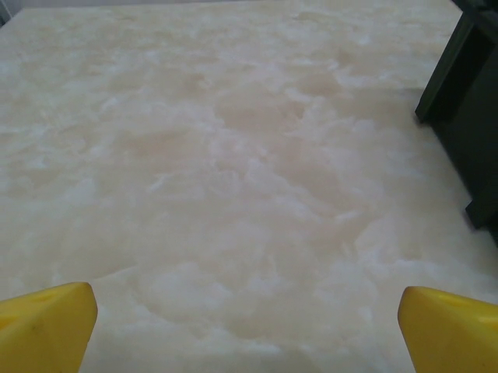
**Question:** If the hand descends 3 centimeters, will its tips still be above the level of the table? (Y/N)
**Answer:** Y

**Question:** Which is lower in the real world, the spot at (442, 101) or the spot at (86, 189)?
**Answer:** spot at (86, 189)

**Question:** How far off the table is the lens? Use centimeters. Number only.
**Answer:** 14.9

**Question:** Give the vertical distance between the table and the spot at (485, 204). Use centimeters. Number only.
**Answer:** 1.7

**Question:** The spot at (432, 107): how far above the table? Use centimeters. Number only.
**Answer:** 1.7

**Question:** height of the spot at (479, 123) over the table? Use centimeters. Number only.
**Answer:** 3.5

